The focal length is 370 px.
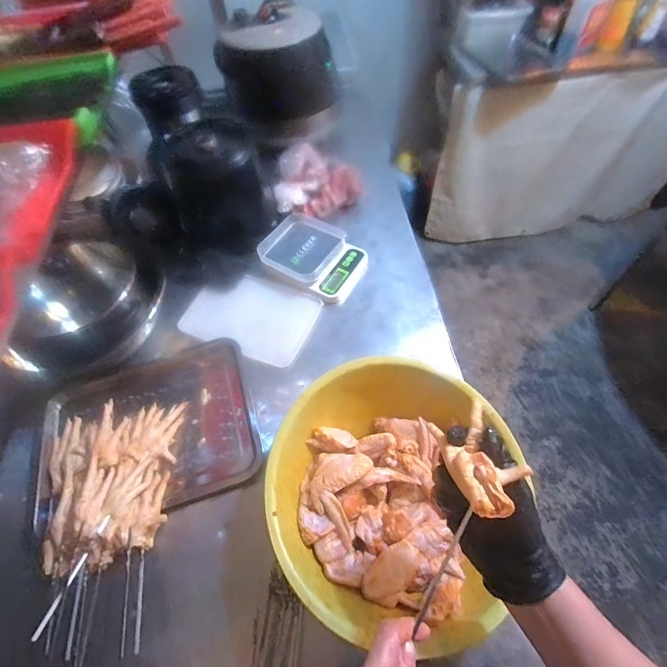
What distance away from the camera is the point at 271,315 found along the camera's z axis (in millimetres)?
719

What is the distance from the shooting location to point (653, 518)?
1201mm

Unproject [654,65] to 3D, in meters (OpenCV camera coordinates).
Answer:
(1.174, -0.981, 1.348)

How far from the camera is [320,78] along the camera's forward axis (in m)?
0.953

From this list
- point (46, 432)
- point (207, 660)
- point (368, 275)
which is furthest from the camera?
point (368, 275)

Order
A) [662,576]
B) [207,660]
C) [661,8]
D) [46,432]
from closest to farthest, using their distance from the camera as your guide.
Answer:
[207,660] → [46,432] → [662,576] → [661,8]

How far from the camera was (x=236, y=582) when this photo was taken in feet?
1.634

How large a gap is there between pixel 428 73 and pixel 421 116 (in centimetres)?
15.8

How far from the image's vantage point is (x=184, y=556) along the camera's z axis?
52.2cm

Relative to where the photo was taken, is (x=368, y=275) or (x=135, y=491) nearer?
(x=135, y=491)

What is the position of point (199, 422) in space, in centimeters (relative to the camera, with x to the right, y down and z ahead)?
(-22.4, 14.8, 61.6)

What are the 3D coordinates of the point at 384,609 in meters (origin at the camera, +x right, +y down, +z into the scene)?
(0.058, 0.311, 0.416)

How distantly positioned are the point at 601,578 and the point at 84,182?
174.3cm

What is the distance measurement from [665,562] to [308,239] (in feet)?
4.721

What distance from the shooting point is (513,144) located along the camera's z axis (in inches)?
62.43

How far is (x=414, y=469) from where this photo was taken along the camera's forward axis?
48.8 cm

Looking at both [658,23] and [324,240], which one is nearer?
[324,240]

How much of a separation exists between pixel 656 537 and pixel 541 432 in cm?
42.3

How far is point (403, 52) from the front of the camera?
152.4cm

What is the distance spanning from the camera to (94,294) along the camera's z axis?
0.744m

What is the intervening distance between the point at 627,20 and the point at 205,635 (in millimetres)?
2062

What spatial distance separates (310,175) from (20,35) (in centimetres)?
58.6

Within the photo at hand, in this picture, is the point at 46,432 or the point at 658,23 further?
the point at 658,23
